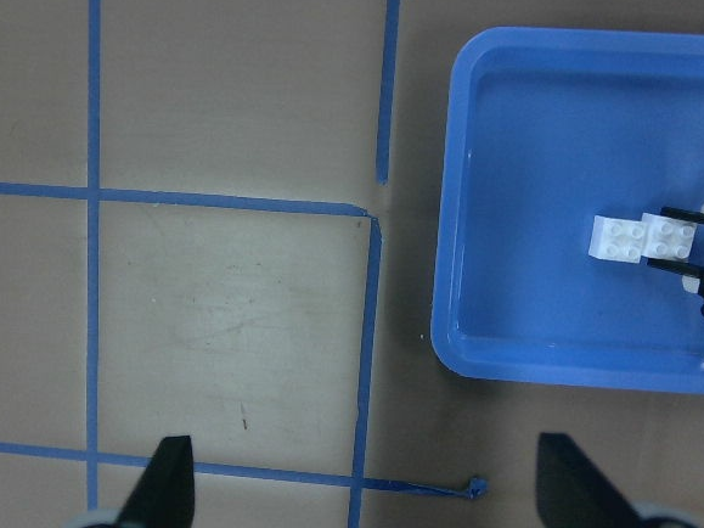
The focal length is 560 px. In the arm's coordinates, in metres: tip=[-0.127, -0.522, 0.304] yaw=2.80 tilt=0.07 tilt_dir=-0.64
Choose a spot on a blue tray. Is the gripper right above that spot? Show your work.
Blue tray: at (576, 125)
Going straight down, the gripper lands at: (365, 271)
Gap right in the picture ≈ 0.168 m
Gap up in the picture ≈ 0.114 m
Picture right, in the arm's axes = (cos(yaw), sin(yaw)) = (cos(2.80), sin(2.80)) = (-0.942, 0.335)
Picture up, in the arm's axes = (-sin(yaw), cos(yaw)) = (-0.335, -0.942)
Move = gap right · picture right + gap up · picture up = 0.168 · (-0.942, 0.335) + 0.114 · (-0.335, -0.942) = (-0.196, -0.051) m
Target = tip + move = (-0.127, -0.522) + (-0.196, -0.051) = (-0.323, -0.573) m
Length of the move = √((-0.196)² + (-0.051)²) = 0.203 m
Lined up (within 0.02 m)? 0.203 ≥ 0.02, so no
